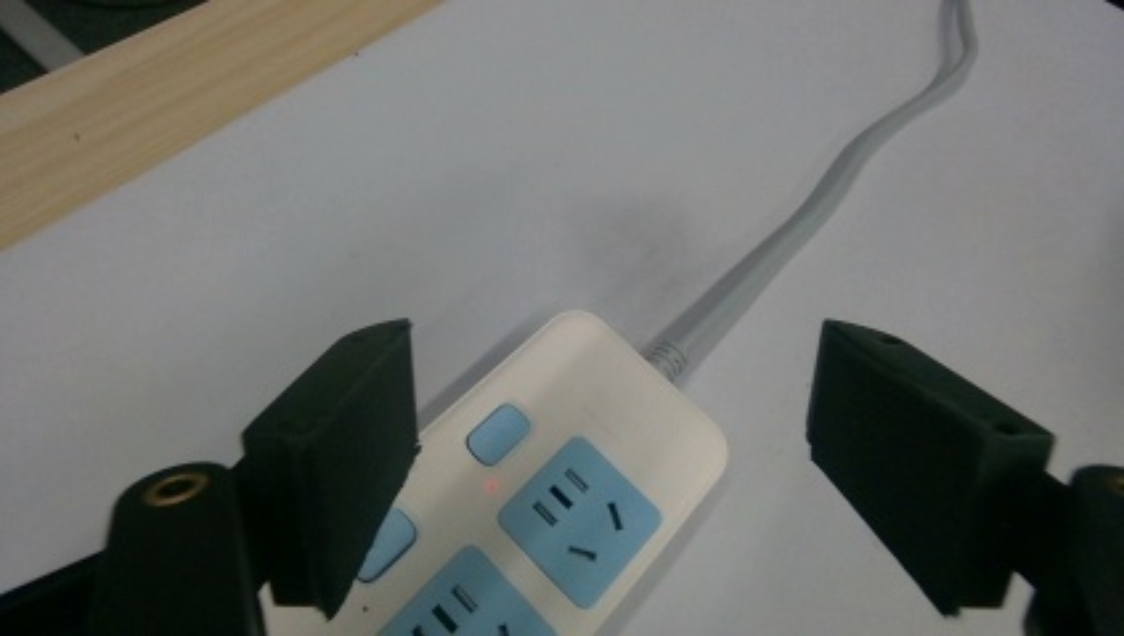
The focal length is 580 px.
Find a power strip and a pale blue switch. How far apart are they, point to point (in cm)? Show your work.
Power strip: at (571, 465), depth ≈ 16.4 cm
Pale blue switch: at (502, 430), depth ≈ 16.5 cm
Difference in the image plane ≈ 2.2 cm
Depth difference = 16.5 - 16.4 = 0.1 cm
Distance = sqrt(difference in the image plane^2 + depth difference^2) = sqrt(2.2^2 + 0.1^2) = 2.2 cm
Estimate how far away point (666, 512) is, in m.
0.162
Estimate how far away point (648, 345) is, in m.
0.218
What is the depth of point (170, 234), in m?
0.211
